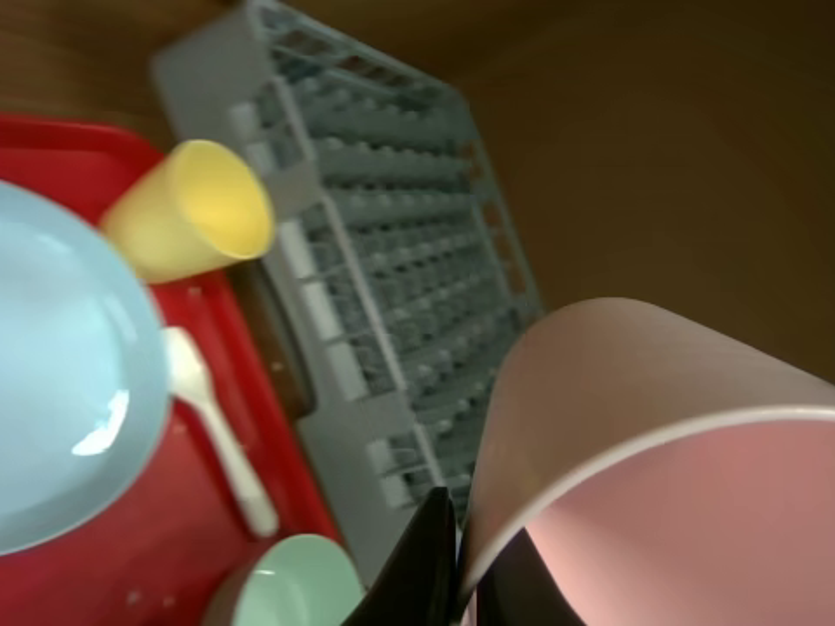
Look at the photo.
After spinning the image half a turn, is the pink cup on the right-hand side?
no
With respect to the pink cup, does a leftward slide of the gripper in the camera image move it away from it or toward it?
away from it
